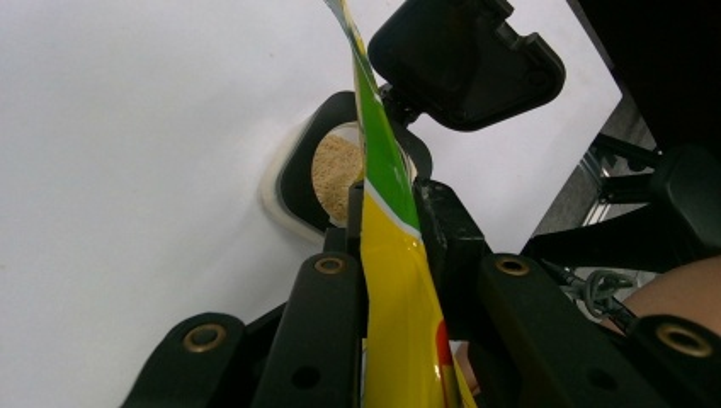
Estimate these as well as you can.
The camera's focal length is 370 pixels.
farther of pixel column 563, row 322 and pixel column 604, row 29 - pixel column 604, row 29
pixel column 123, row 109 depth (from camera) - 0.222 metres
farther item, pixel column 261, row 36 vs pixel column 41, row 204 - pixel column 261, row 36
